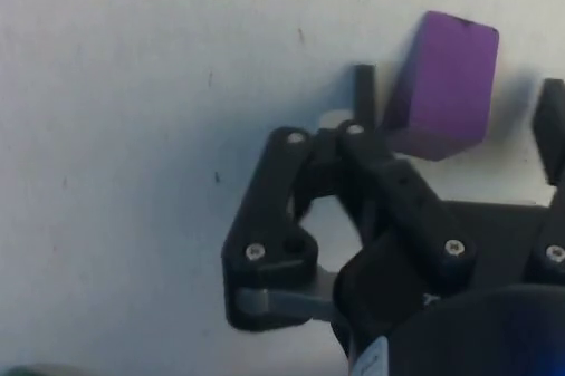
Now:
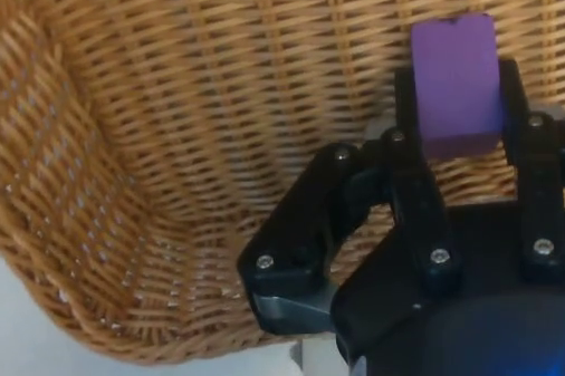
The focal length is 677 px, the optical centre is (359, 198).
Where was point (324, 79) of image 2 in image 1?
out of view
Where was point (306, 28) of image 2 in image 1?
out of view
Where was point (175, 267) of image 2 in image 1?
out of view
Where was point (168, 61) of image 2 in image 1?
out of view
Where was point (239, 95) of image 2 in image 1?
out of view
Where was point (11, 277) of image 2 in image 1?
out of view
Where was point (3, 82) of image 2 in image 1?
out of view
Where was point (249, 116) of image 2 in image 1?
out of view
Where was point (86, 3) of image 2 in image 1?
out of view
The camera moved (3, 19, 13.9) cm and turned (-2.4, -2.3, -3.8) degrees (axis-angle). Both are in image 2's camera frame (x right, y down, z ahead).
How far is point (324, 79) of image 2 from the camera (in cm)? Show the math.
In image 1: out of view, so can't triangulate
Estimated depth ~ 26.2 cm
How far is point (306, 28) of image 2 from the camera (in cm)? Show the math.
In image 1: out of view, so can't triangulate
Estimated depth ~ 24.9 cm
